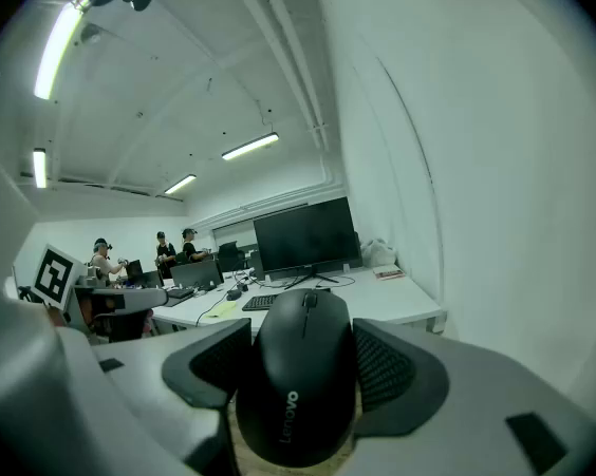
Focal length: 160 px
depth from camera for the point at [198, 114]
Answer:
Close to 2.239 meters.
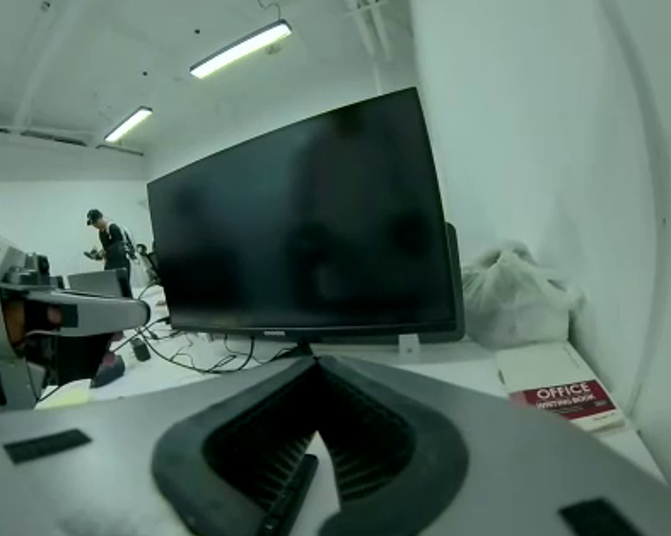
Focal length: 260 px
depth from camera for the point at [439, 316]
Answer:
Close to 0.368 meters.
